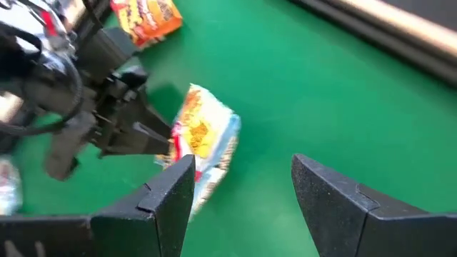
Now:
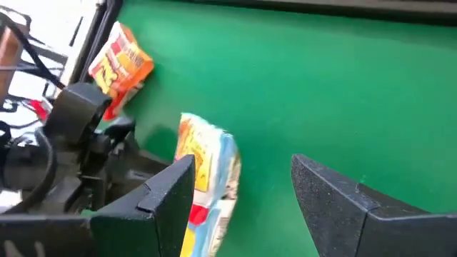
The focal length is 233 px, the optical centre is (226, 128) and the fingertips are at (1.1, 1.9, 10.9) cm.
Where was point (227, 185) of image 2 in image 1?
[222, 156]
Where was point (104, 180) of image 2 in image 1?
[114, 124]
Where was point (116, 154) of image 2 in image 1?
[126, 101]
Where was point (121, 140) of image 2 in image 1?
[134, 90]
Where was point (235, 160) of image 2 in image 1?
[234, 138]
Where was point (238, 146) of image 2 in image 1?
[240, 128]
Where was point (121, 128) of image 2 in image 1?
[137, 77]
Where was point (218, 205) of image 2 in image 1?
[211, 171]
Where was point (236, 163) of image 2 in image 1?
[234, 140]
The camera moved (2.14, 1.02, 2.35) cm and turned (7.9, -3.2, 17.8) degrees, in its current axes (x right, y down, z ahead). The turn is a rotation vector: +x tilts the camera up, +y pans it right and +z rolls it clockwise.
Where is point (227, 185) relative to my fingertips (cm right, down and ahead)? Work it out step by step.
Same point in image 1: (222, 156)
Lens distortion: small
Corrected for the turn = (222, 156) rotated by (-7.9, 3.2, -17.8) degrees = (249, 187)
Disparity in x = 249 - 227 = 22 px
Pixels from centre = 249 - 226 = 23 px
Depth = (focal length * move right - pixels from centre * move ahead) / disparity = (233 * 2.14 - 23 * 2.35) / 22 = (498.62 - 54.05) / 22 = 444.57 / 22 = 20.2 cm
Right of the camera = (x - centre x) * depth / focal length = (227 - 226) * 20.2 / 233 = 0.1 cm
Down from the camera = (y - centre y) * depth / focal length = (185 - 128) * 20.2 / 233 = 4.9 cm
Offset = (right, down, depth) - fingertips = (0.1, 4.9, 20.2) - (1.1, 1.9, 10.9) = (-1.0, 3.0, 9.3) cm
Would the fingertips close on that exact spot? no
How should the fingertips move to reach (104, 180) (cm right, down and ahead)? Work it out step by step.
Same point in image 1: (114, 124)
Lens distortion: small
Corrected for the turn = (114, 124) rotated by (-7.9, 3.2, -17.8) degrees = (137, 188)
Disparity in x = 137 - 104 = 33 px
Pixels from centre = 137 - 226 = -89 px
Depth = (focal length * move right - pixels from centre * move ahead) / disparity = (233 * 2.14 - (-89) * 2.35) / 33 = (498.62 - (-209.15)) / 33 = 707.77 / 33 = 21.4 cm
Right of the camera = (x - centre x) * depth / focal length = (104 - 226) * 21.4 / 233 = -11.2 cm
Down from the camera = (y - centre y) * depth / focal length = (180 - 128) * 21.4 / 233 = 4.8 cm
Offset = (right, down, depth) - fingertips = (-11.2, 4.8, 21.4) - (1.1, 1.9, 10.9) = (-12.3, 2.9, 10.5) cm
Would the fingertips close on that exact spot? no
